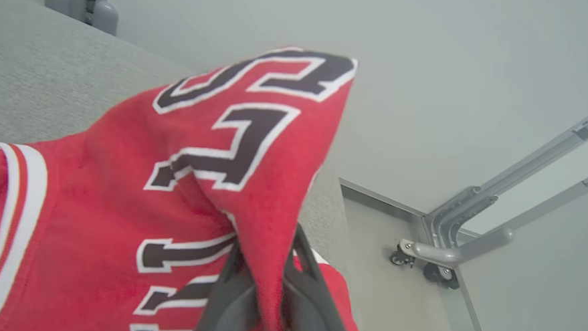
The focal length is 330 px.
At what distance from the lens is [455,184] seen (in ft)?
2.936

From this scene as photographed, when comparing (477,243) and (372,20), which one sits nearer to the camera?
(372,20)

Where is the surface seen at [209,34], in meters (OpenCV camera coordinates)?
(-0.155, -0.236, 0.611)

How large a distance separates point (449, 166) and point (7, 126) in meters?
0.863

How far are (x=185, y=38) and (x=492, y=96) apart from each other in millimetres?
611

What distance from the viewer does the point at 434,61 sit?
2.158 feet

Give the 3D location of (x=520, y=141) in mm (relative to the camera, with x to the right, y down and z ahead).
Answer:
(508, -52, 790)

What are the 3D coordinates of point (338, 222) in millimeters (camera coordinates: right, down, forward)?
(44, 56, 326)

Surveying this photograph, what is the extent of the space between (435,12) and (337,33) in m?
0.164

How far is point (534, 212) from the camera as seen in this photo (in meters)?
0.735

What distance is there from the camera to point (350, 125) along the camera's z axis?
29.76 inches

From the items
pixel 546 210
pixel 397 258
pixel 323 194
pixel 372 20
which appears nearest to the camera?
pixel 323 194

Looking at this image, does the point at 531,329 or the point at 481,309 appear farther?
the point at 481,309

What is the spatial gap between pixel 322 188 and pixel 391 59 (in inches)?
16.06

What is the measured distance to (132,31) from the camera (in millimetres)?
602

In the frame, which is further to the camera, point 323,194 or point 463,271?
point 463,271

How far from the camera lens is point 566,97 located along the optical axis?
70.8 centimetres

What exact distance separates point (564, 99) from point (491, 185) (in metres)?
0.249

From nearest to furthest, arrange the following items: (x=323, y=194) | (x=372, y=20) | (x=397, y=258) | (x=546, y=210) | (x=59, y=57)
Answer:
(x=59, y=57)
(x=323, y=194)
(x=372, y=20)
(x=546, y=210)
(x=397, y=258)

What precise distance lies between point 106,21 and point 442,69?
0.621 metres

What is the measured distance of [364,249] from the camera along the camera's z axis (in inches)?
33.01

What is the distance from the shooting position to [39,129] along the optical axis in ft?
0.692

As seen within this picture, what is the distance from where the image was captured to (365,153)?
817 millimetres
